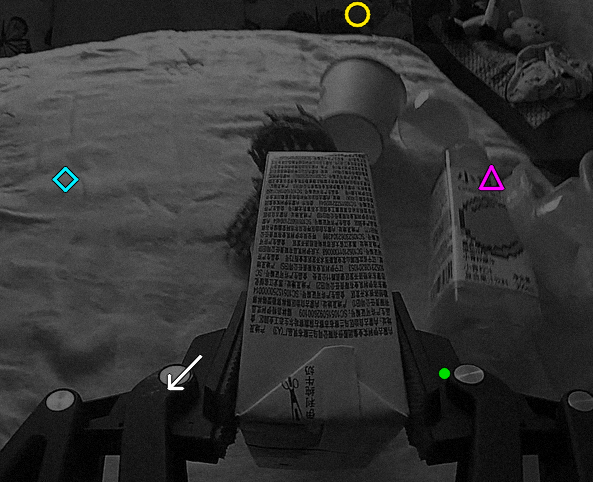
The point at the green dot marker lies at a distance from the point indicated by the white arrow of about 2.3 in.
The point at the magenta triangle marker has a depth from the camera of 9.2 in.
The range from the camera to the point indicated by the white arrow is 2.8 in.
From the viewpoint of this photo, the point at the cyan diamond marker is 10.1 in away.
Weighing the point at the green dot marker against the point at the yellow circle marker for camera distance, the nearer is the point at the green dot marker.
